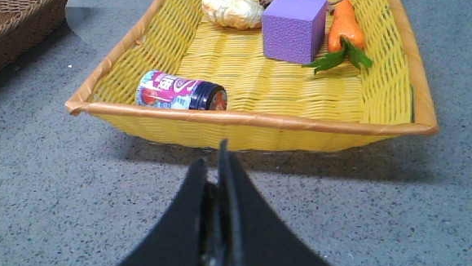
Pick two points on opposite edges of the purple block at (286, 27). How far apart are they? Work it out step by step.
True size ~ 7.8 cm
Edges: (261, 25), (325, 31)
Size in the image = sqrt((325 - 261)**2 + (31 - 25)**2) = 64 px
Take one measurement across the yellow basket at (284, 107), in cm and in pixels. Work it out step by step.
True size ~ 29.8 cm
Edges: (104, 59), (416, 48)
Size in the image = sqrt((416 - 104)**2 + (59 - 48)**2) = 312 px
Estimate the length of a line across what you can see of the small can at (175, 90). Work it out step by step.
True size ~ 8.4 cm
Edges: (137, 87), (226, 95)
Size in the image = sqrt((226 - 137)**2 + (95 - 87)**2) = 89 px
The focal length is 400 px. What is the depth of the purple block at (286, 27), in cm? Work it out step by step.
Depth = focal length * true size / size in the image = 400 * 7.8 / 64 = 48.8 cm
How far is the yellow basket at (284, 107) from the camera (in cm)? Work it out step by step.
Depth = focal length * true size / size in the image = 400 * 29.8 / 312 = 38.2 cm
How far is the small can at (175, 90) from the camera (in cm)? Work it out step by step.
Depth = focal length * true size / size in the image = 400 * 8.4 / 89 = 37.8 cm
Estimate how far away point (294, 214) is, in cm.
30.8
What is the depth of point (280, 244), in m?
0.07
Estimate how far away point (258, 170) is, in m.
0.35
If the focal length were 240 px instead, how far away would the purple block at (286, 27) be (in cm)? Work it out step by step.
Depth = focal length * true size / size in the image = 240 * 7.8 / 64 = 29.2 cm
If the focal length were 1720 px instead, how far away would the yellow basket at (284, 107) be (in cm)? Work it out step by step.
Depth = focal length * true size / size in the image = 1720 * 29.8 / 312 = 164.3 cm
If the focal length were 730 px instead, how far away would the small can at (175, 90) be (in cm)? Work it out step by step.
Depth = focal length * true size / size in the image = 730 * 8.4 / 89 = 68.9 cm
